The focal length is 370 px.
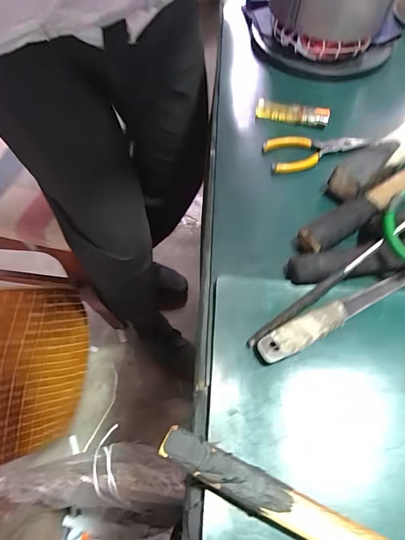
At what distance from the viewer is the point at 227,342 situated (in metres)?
0.297

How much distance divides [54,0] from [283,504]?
0.374 meters

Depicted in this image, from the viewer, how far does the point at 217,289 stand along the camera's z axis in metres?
0.324

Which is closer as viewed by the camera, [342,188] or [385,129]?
[342,188]

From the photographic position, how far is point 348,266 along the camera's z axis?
0.313 meters

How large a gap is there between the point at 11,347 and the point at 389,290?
0.662 m

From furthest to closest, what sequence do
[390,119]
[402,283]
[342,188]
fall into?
[390,119], [342,188], [402,283]

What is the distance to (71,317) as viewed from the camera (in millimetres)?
819

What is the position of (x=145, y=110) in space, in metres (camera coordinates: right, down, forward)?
(-0.087, -0.246, 0.568)

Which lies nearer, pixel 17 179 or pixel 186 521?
pixel 186 521

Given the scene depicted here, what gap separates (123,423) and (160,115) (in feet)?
2.483

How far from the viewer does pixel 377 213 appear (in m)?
0.345

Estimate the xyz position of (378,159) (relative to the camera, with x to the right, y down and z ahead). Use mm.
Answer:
(174, -109, 364)

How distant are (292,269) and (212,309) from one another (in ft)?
0.257

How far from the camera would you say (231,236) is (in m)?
0.362

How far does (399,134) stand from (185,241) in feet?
2.960

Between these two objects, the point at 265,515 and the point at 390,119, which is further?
the point at 390,119

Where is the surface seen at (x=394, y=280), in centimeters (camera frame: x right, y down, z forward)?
(17.0, 0.9, 32.5)

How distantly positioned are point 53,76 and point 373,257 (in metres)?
0.428

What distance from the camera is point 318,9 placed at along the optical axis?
1.450 ft

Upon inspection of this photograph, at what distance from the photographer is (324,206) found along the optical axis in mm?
379

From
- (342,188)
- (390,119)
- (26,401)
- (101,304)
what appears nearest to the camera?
(342,188)

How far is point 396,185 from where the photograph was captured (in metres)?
0.353
